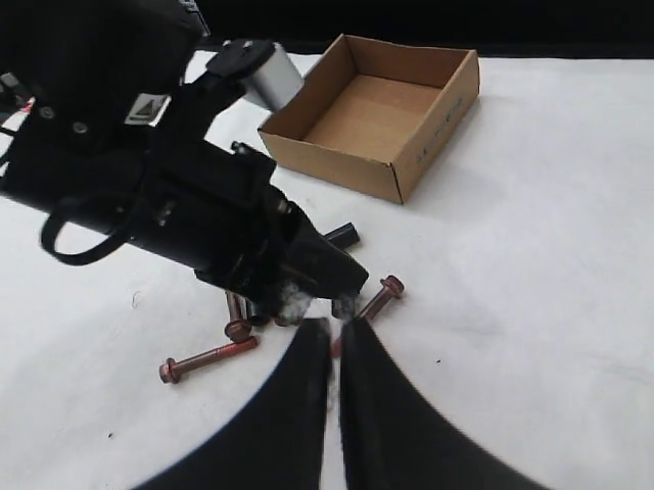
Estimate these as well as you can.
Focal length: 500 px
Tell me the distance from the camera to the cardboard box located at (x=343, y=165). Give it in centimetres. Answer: 43.6 cm.
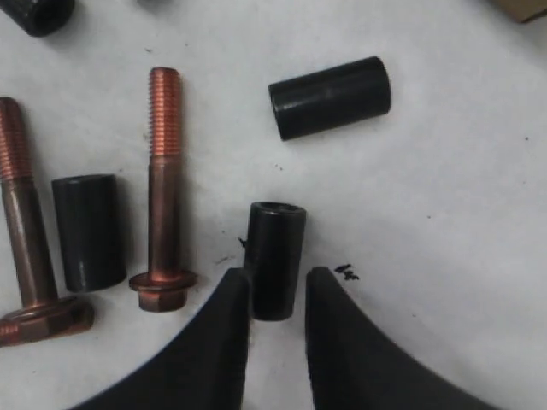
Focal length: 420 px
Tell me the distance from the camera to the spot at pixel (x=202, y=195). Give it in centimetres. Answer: 14.1 cm.
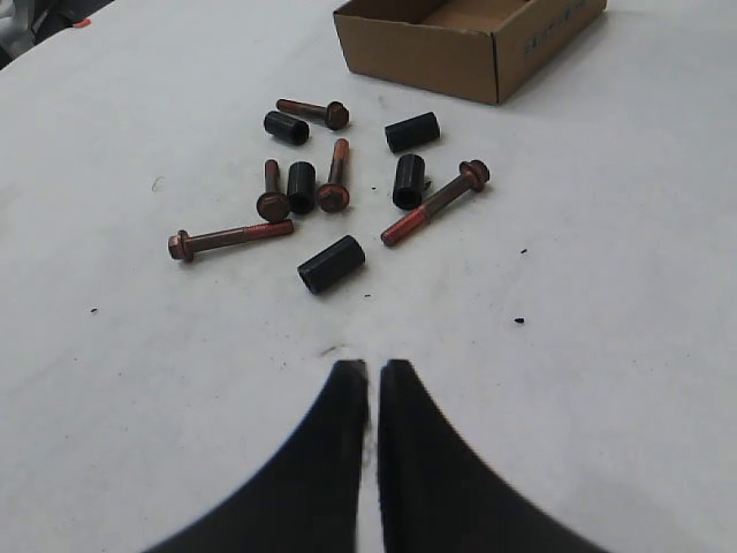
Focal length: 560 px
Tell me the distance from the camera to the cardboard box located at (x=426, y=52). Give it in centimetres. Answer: 40.7 cm.
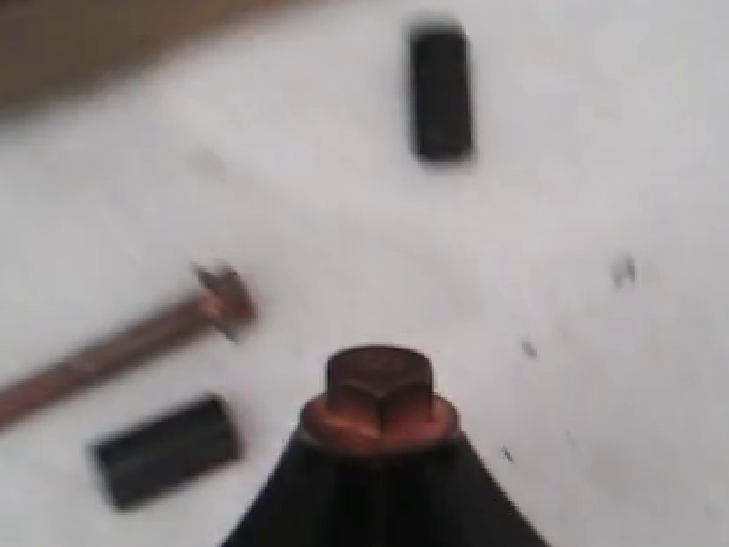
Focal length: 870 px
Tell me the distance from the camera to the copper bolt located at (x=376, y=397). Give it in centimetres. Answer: 9.6 cm.
